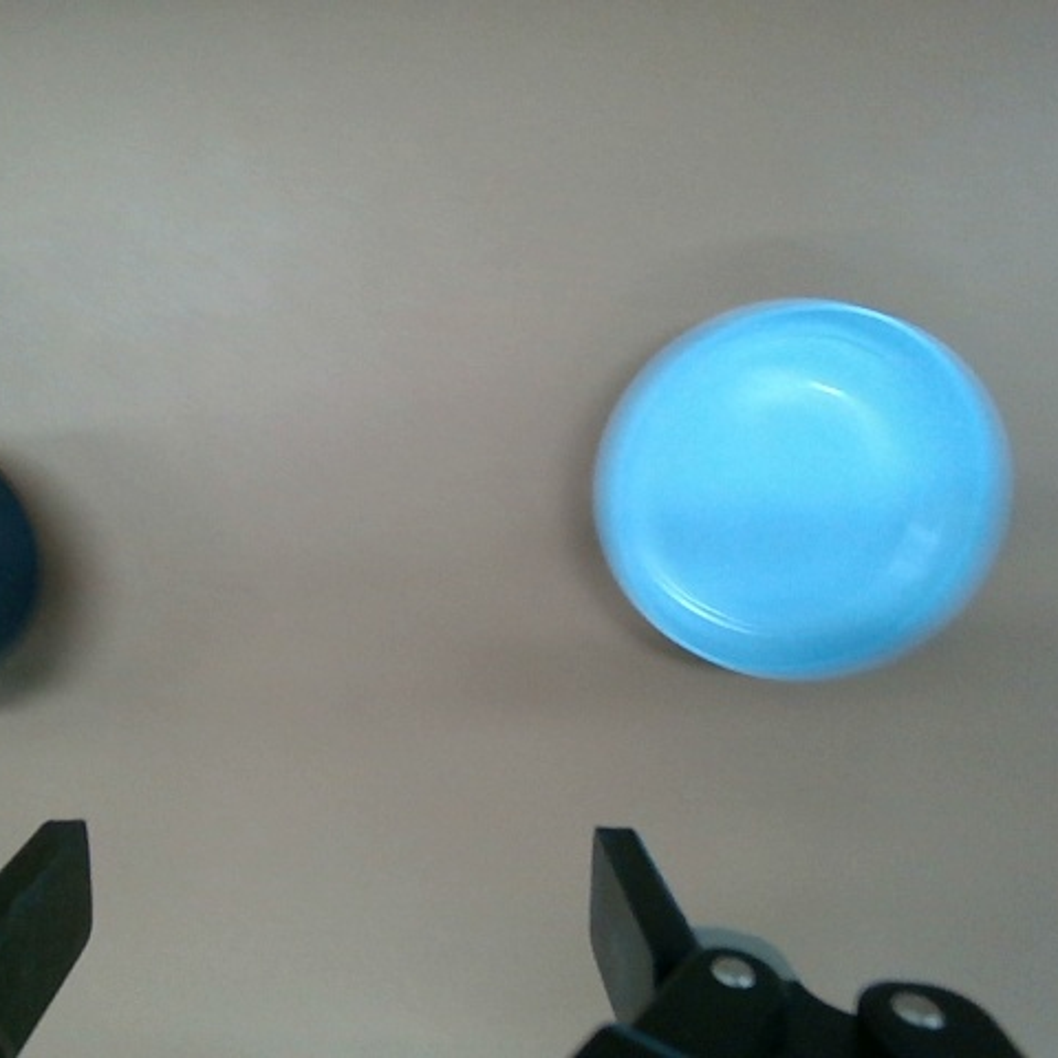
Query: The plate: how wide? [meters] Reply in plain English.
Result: About 0.216m.
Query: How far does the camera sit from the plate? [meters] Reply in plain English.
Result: That's 0.458m.
